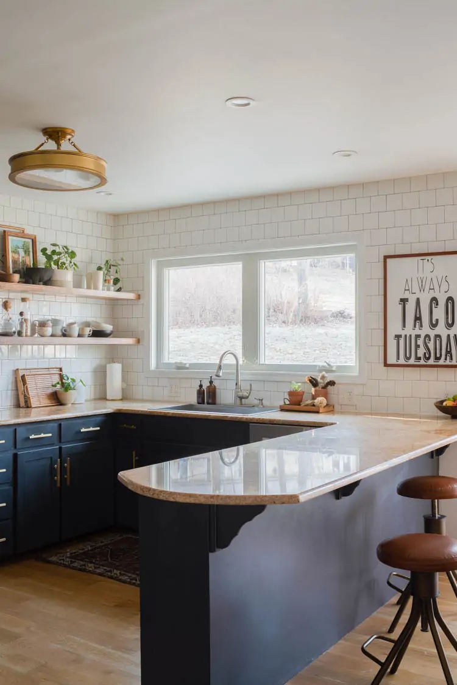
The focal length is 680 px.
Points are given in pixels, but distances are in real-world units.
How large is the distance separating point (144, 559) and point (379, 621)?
5.26 ft

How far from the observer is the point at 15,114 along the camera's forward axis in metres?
3.43

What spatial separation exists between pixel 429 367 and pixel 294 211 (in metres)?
1.55

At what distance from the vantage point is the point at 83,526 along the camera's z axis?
491cm

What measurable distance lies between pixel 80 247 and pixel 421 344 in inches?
116

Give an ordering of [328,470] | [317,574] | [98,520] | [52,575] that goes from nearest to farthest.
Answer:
[328,470]
[317,574]
[52,575]
[98,520]

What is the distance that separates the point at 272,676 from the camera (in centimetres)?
273

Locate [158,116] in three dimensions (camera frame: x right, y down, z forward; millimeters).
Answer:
(-357, -1159, 3484)

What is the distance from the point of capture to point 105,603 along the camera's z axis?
3760 mm

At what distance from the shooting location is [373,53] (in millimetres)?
2736

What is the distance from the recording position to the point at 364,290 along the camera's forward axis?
16.0 ft

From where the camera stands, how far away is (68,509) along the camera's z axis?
480cm

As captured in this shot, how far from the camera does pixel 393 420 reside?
4.25 m

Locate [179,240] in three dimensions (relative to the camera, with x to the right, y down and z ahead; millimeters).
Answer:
(-415, -863, 5750)

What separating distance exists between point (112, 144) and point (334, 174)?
155 centimetres

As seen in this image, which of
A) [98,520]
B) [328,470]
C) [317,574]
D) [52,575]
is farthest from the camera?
[98,520]

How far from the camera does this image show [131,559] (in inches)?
176

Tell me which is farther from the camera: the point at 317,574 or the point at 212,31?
the point at 317,574

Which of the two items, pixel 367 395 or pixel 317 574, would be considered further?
pixel 367 395

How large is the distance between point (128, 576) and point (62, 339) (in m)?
1.90

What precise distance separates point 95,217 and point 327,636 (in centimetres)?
407

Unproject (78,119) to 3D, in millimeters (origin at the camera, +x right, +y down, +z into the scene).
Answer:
(-774, -1155, 3520)
